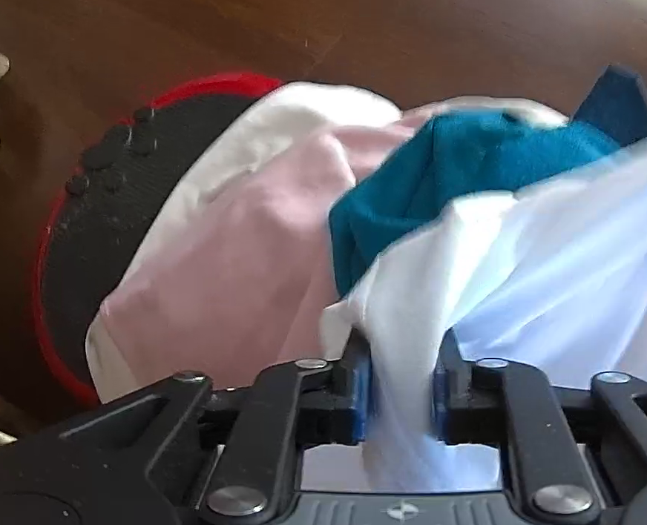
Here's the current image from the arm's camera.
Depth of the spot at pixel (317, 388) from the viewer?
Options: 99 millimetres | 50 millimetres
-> 99 millimetres
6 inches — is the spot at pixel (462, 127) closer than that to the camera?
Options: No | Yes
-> No
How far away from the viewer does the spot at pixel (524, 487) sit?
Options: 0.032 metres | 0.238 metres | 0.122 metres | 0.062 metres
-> 0.062 metres
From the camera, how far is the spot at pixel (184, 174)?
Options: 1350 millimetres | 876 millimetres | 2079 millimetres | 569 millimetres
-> 569 millimetres
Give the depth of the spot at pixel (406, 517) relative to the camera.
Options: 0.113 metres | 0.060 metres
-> 0.060 metres
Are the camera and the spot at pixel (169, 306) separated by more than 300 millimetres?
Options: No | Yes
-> Yes
